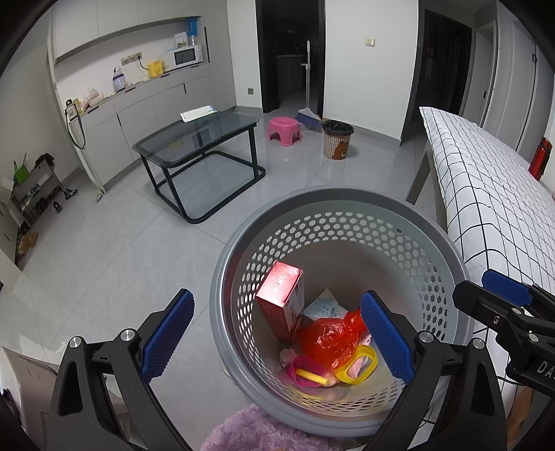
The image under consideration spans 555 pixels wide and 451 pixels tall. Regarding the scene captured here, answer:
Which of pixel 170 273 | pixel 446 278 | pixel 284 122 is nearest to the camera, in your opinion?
pixel 446 278

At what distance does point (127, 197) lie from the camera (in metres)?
1.466

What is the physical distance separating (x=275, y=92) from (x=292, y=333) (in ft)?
9.629

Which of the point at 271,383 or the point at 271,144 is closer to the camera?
the point at 271,383

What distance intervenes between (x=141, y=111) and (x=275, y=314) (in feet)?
7.350

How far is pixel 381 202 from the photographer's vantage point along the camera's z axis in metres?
0.243

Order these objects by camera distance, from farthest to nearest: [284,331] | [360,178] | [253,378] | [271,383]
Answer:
[360,178] > [284,331] > [271,383] > [253,378]

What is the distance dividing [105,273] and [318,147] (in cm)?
195.2

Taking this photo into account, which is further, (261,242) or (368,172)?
(368,172)

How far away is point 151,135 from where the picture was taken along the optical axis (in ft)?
4.042

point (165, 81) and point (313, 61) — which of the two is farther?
point (313, 61)

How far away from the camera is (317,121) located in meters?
1.899

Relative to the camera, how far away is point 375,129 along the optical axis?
6.413ft

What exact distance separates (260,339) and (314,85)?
2653 millimetres

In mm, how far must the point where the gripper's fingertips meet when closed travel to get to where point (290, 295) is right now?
100

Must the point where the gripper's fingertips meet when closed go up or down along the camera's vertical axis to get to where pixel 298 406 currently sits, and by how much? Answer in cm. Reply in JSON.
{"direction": "down", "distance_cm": 9.5}

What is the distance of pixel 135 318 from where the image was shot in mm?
834

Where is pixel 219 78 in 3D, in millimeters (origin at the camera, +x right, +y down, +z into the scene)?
(-738, -1934, 2116)

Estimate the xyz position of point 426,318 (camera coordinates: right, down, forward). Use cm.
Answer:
(18.6, 10.9, 20.3)

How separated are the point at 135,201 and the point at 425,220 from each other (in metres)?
1.803

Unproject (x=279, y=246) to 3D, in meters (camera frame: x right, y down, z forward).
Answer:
(0.001, 0.018, 0.271)

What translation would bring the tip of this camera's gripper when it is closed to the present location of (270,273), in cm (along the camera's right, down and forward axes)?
(-0.9, 1.3, 10.8)

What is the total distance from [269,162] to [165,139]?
2.720ft

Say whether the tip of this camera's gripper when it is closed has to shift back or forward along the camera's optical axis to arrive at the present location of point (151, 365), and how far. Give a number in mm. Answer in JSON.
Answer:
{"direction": "back", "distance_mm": 75}

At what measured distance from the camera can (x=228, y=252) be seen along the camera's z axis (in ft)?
0.651

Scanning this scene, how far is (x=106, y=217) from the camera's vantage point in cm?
132.5

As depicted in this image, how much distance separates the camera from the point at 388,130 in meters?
1.882
